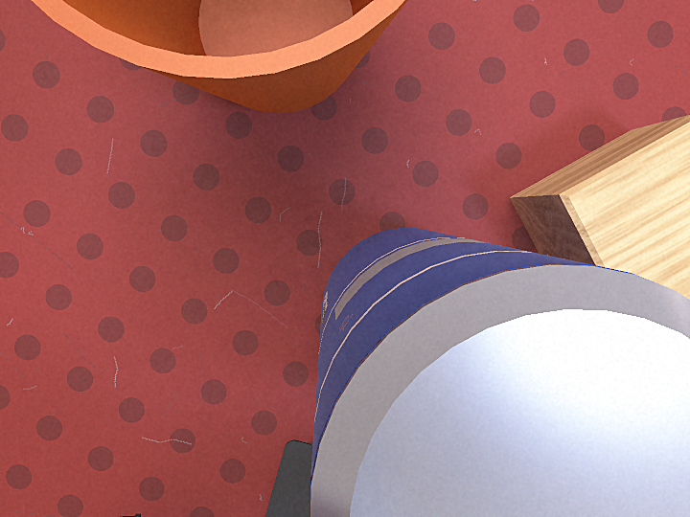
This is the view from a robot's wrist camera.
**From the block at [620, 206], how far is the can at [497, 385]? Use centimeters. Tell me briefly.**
The distance is about 10.8cm.

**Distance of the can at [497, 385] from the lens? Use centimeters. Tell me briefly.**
It's roughly 5.9cm from the lens.

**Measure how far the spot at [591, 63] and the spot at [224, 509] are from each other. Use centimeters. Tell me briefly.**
Roughly 18.6cm in a straight line.

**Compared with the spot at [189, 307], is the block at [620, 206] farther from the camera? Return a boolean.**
False

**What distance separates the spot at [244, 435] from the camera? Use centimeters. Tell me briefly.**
The camera is 19.6cm from the spot at [244, 435].

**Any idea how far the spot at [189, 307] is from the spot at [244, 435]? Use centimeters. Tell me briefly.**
About 4.5cm, straight-line.

